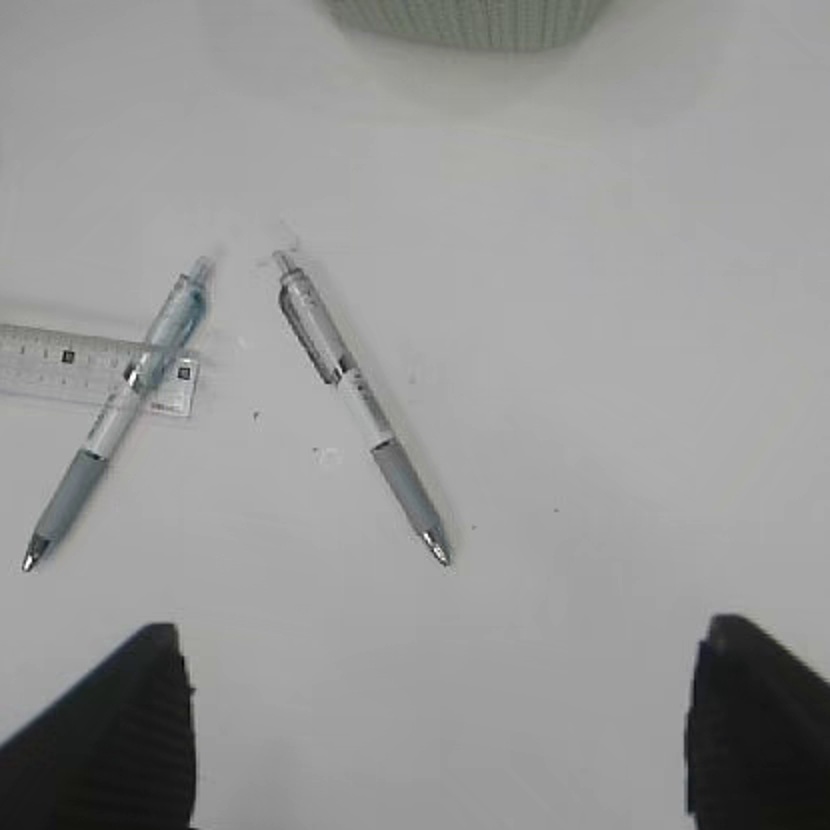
sideways alignment to the grey pen at pixel (305, 309) (centimetres; positive means right) ... -4.8
forward end effector travel left to the blue-grey pen at pixel (185, 309) (centimetres) ... 30.4
side offset from the gripper to the blue-grey pen at pixel (185, 309) (centimetres; count right as positive) ... -9.9
the grey pen at pixel (305, 309) forward distance from tips along the gripper's pointing direction (centimetres) ... 29.6
